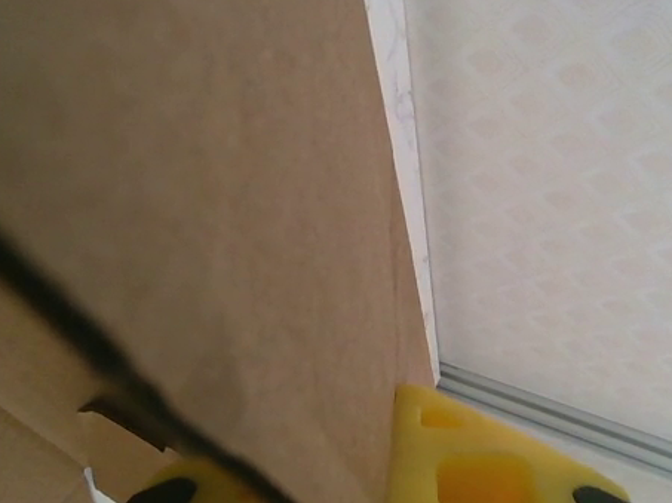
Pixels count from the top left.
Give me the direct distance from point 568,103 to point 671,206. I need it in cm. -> 12.2 cm
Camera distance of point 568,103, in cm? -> 43.2 cm
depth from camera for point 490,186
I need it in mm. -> 541 mm
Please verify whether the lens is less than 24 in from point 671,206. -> Yes
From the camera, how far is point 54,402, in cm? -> 21.7 cm
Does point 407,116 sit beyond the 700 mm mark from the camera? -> No
